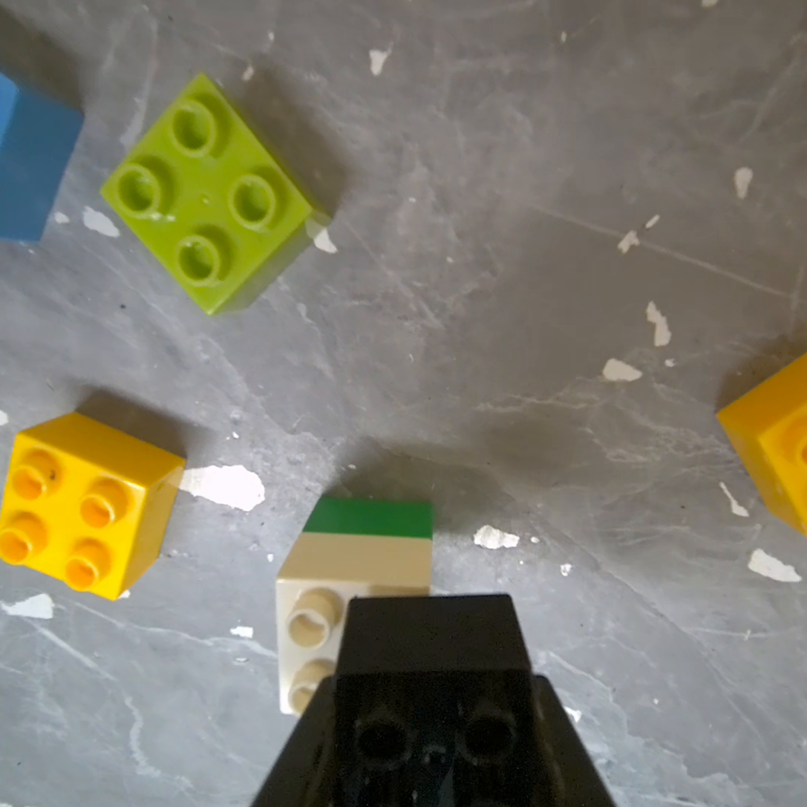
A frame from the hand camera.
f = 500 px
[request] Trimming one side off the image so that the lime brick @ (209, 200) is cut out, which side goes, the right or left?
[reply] left
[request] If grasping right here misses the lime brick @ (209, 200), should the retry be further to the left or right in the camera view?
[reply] left
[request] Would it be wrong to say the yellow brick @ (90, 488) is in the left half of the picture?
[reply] no
